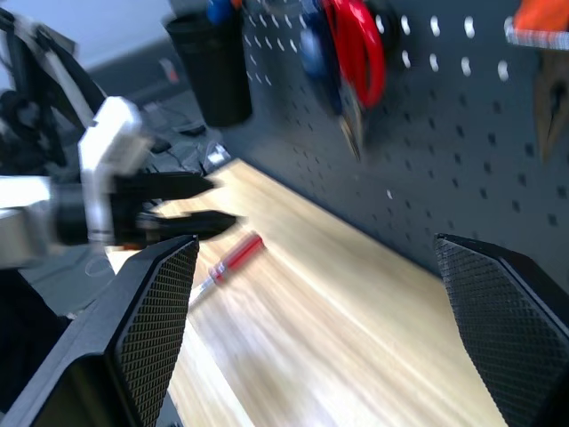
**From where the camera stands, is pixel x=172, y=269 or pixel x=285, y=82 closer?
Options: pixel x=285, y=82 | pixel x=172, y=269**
pixel x=172, y=269

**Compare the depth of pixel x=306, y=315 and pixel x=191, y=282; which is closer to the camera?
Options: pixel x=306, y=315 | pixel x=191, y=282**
pixel x=191, y=282

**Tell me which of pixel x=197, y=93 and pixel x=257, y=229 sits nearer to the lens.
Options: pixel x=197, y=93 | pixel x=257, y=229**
pixel x=197, y=93

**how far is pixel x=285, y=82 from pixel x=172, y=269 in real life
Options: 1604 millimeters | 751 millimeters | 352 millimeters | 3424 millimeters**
352 millimeters

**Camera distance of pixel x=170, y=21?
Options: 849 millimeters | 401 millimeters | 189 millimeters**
401 millimeters

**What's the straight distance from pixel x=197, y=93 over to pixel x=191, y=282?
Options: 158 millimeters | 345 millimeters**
345 millimeters

